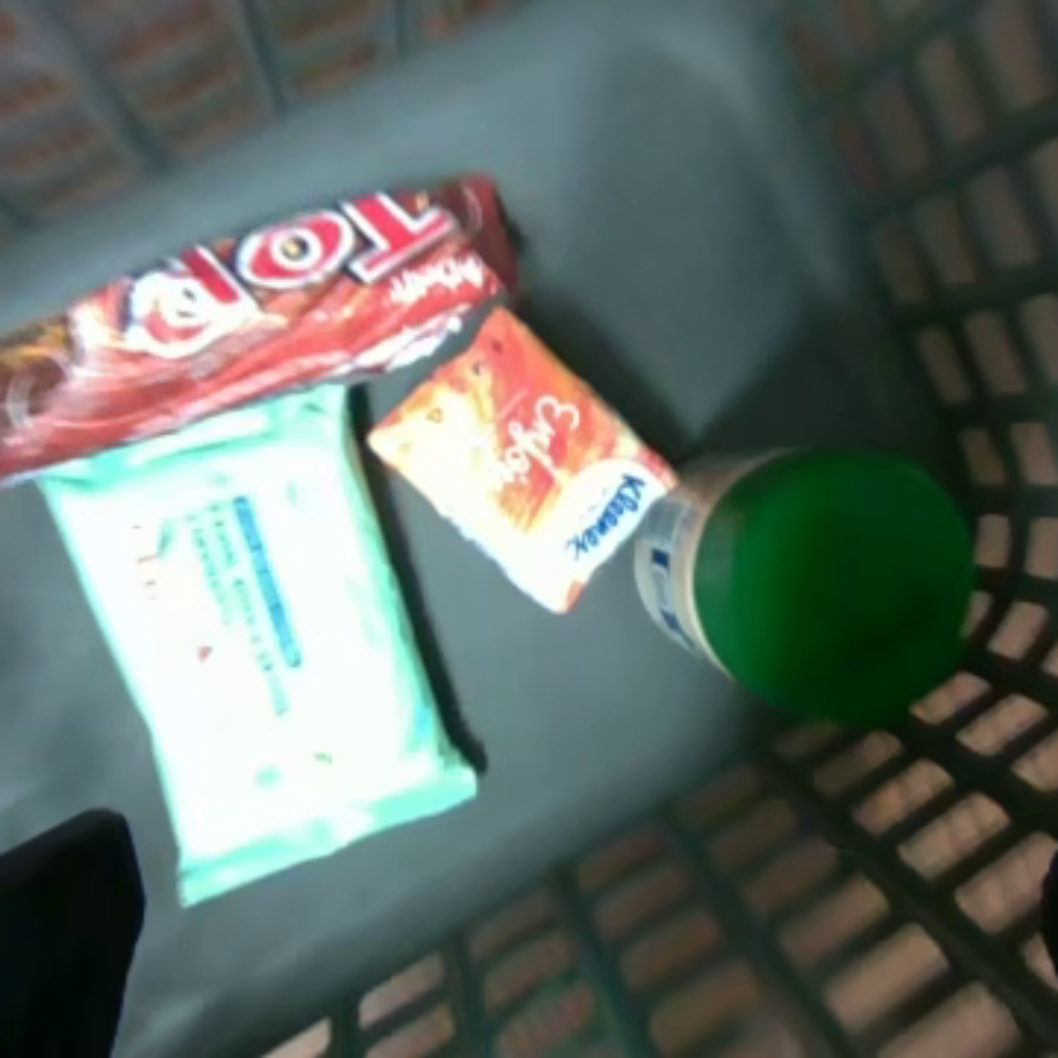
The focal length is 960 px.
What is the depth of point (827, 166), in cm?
29.2
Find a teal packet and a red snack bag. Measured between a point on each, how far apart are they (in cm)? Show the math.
Teal packet: at (216, 524), depth: about 25.7 cm
Red snack bag: at (321, 298), depth: about 25.1 cm
Difference in the image plane: about 6.7 cm
Depth difference = 25.7 - 25.1 = 0.6 cm
Distance = sqrt(difference in the image plane^2 + depth difference^2) = sqrt(6.7^2 + 0.6^2) = 6.7 cm
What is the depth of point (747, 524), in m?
0.23
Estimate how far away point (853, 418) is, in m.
0.31
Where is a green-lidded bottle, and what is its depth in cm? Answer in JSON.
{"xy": [803, 545], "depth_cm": 22.5}
